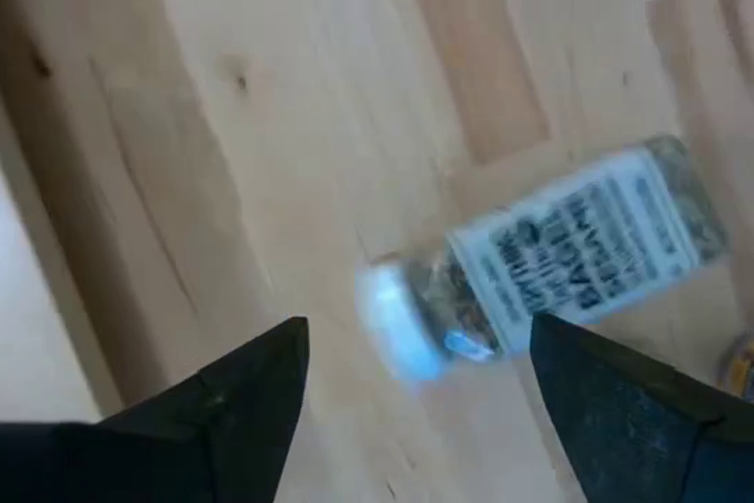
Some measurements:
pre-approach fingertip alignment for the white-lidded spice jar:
5cm to the right, 1cm up.
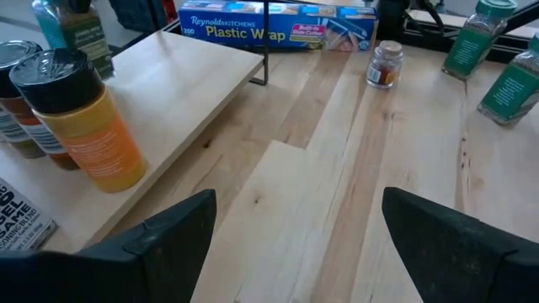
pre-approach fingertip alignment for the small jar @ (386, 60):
15cm to the right, 5cm up.
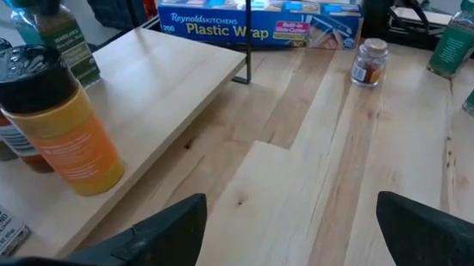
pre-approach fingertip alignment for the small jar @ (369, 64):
14cm to the right, 4cm up.
